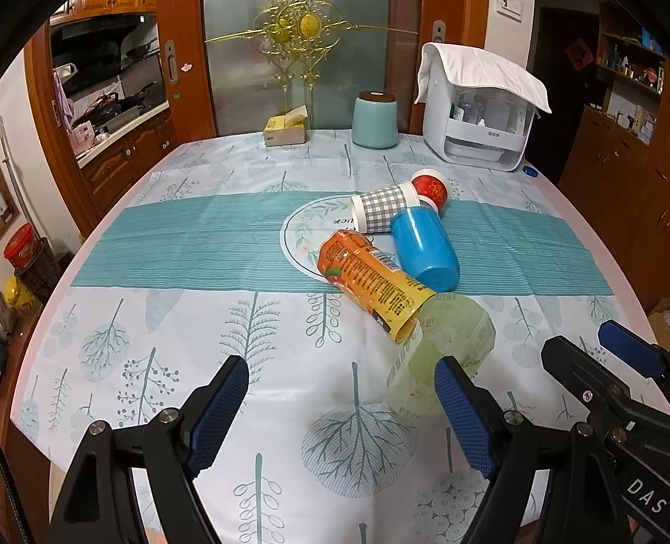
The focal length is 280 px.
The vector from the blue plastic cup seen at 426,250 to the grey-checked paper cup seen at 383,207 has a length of 9.1 cm.
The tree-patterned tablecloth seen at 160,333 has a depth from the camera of 27.3 cm.
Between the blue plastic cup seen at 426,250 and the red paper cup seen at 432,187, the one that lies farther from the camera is the red paper cup.
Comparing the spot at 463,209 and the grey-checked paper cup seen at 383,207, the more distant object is the spot at 463,209.
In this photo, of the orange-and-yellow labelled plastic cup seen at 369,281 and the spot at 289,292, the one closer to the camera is the orange-and-yellow labelled plastic cup seen at 369,281.
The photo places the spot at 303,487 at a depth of 17.6 cm.
